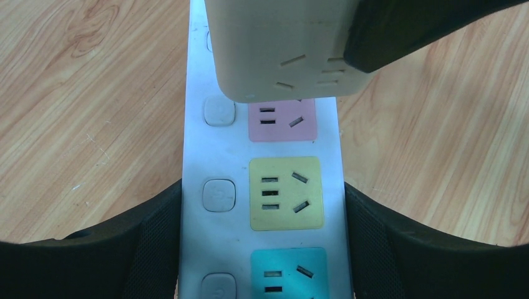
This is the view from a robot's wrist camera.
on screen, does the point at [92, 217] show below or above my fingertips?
below

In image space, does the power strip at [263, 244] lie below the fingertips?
yes

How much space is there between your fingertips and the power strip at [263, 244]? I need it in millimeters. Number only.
37

